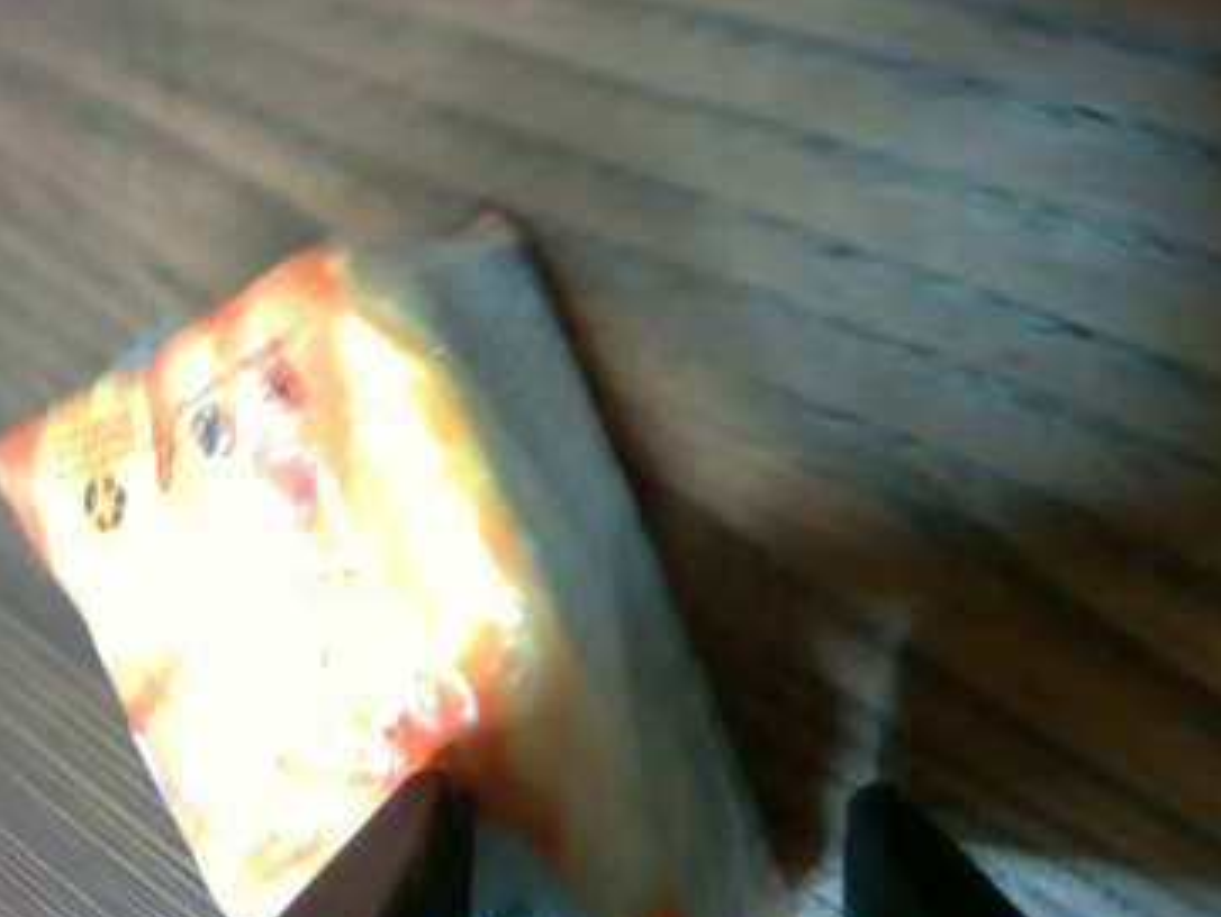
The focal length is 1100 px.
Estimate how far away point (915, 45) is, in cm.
8.1
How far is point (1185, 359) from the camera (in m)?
0.08
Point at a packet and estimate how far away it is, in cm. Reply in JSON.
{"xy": [325, 507], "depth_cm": 8.8}
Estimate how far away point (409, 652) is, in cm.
8.8
